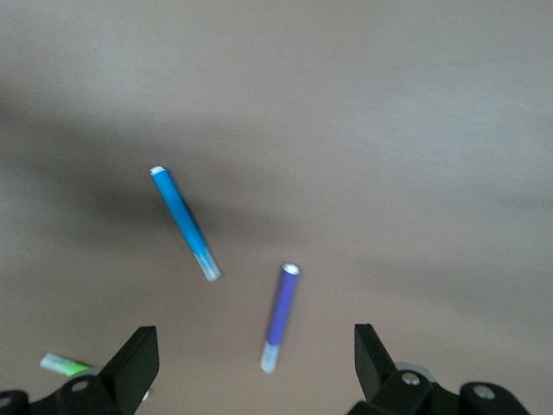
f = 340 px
Which way, and how far, should the hand shift sideways to be centered on the blue marker seen at (184, 222)? No need to be exact. -> The left/right gap between the gripper fingers and the blue marker seen at (184, 222) measures 85 mm to the left.
how far do the fingers have to go forward to get to the dark purple pen seen at (281, 316)
No need to be exact. -> Moving straight along its axis, the tool tip reaches the level of the dark purple pen seen at (281, 316) after 193 mm.
How far to the side of the end effector does the dark purple pen seen at (281, 316) lie? No need to be exact. -> With respect to the gripper tips, the lateral displacement of the dark purple pen seen at (281, 316) is 16 mm to the right.
how far in front of the tool tip is the blue marker seen at (184, 222), along the approach
No need to be exact. -> The approach-axis offset between the TCP and the blue marker seen at (184, 222) is 187 mm.
